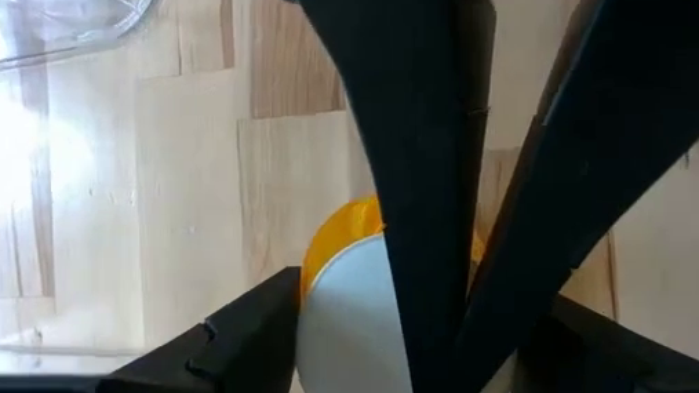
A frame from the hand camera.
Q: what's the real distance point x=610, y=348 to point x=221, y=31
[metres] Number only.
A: 0.175
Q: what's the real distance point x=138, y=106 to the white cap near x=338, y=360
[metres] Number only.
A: 0.155
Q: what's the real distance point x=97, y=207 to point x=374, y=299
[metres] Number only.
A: 0.162
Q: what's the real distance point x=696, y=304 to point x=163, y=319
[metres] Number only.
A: 0.200
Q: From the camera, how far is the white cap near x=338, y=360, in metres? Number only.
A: 0.085
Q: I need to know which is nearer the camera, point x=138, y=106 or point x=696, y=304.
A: point x=696, y=304
